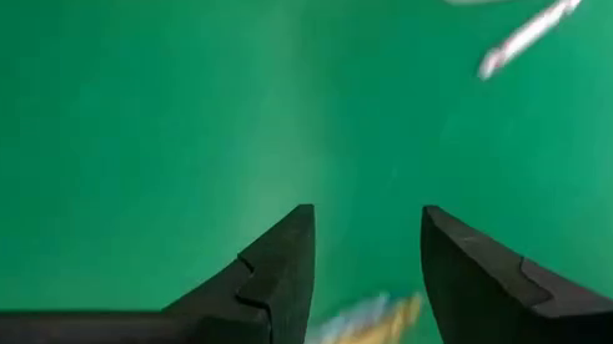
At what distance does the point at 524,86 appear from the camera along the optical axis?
264 mm

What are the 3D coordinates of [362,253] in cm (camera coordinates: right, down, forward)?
(3.7, 5.3, 26.2)

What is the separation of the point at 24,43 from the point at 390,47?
0.914 feet

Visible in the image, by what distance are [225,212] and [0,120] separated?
0.612 ft

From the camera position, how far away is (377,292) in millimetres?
257

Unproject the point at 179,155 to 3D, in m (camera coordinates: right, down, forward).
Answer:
(-0.088, -0.012, 0.290)

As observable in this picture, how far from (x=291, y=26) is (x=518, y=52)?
16.3cm

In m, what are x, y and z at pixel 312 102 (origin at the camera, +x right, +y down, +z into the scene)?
(0.005, -0.049, 0.283)

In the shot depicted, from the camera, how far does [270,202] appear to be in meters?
0.276

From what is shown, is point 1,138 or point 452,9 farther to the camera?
point 1,138

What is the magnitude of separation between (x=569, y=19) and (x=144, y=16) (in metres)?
0.312

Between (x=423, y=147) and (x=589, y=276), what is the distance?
130 mm

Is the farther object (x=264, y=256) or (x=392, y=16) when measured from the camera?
(x=392, y=16)

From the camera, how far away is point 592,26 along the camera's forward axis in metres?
0.264

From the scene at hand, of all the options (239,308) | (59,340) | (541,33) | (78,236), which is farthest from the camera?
(78,236)

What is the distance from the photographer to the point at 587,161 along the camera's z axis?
0.822 feet

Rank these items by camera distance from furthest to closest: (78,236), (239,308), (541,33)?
1. (78,236)
2. (541,33)
3. (239,308)

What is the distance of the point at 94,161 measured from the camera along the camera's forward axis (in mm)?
298

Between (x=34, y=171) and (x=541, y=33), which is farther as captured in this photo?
(x=34, y=171)

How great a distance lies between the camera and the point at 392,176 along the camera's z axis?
0.267 meters

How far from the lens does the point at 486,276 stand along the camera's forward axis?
69 mm

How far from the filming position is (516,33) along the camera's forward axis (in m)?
0.271

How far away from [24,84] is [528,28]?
37.2 cm
